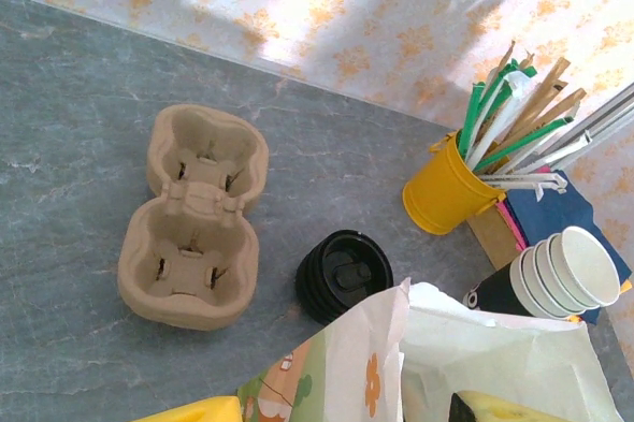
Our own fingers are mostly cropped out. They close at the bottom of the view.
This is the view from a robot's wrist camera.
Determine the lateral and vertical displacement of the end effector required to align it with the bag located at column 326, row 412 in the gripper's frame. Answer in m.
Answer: Move the gripper 0.008m to the left and 0.083m down.
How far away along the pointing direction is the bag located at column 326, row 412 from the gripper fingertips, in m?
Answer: 0.081m or so.
